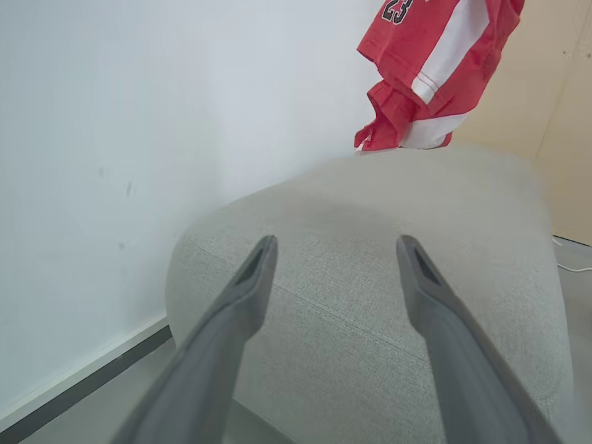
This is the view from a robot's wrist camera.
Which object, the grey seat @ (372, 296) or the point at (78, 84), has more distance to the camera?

the point at (78, 84)

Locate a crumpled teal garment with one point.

no crumpled teal garment visible

